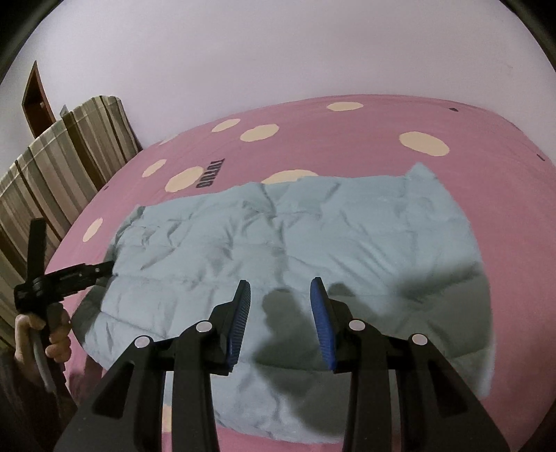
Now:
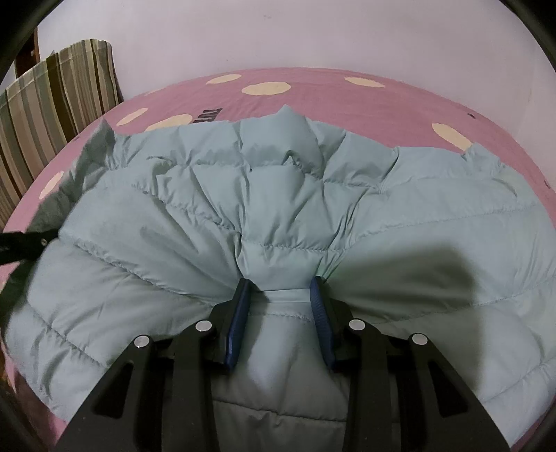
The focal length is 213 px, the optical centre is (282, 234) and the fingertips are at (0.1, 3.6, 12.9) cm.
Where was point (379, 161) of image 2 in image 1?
[320, 196]
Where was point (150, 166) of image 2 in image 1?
[167, 226]
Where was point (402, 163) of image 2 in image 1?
[340, 194]
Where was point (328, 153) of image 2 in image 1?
[273, 201]
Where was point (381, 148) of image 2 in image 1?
[324, 185]
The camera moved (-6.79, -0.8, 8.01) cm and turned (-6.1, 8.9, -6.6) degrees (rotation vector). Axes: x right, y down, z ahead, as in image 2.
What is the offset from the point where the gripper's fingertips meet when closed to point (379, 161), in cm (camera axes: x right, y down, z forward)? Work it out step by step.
In image 1: (320, 196)
Lens distortion: too large to triangulate
Depth ≈ 14.3 cm
Right of the camera ≈ 7.4 cm
Down from the camera ≈ -5.5 cm
Offset = (right, down, depth) − fingertips = (7.4, -5.5, 14.3) − (0.1, 3.6, 12.9) = (7.3, -9.1, 1.4) cm
Between the fingers? no
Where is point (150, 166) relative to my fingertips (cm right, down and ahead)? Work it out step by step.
In image 1: (167, 226)
Lens distortion: too large to triangulate
Depth ≈ 13.9 cm
Right of the camera ≈ -10.4 cm
Down from the camera ≈ -5.4 cm
Offset = (right, down, depth) − fingertips = (-10.4, -5.4, 13.9) − (0.1, 3.6, 12.9) = (-10.5, -9.0, 1.0) cm
Between the fingers? no
